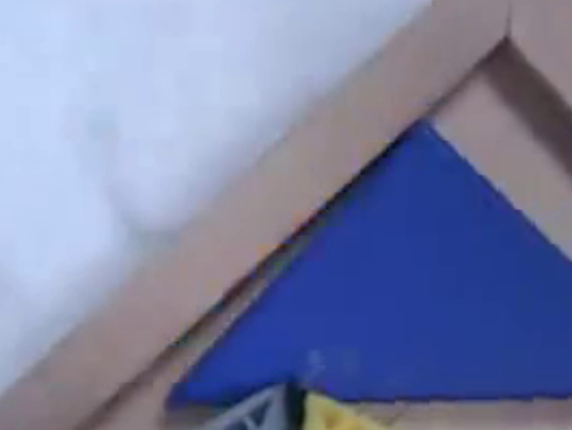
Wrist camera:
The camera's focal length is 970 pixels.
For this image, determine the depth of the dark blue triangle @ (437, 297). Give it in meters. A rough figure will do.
0.13 m

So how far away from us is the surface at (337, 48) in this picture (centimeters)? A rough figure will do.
13 cm

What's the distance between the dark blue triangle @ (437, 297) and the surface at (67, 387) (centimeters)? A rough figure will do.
5 cm

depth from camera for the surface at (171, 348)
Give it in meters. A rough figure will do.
0.13 m

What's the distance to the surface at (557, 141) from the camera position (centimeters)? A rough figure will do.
13 cm

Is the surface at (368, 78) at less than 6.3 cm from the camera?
no

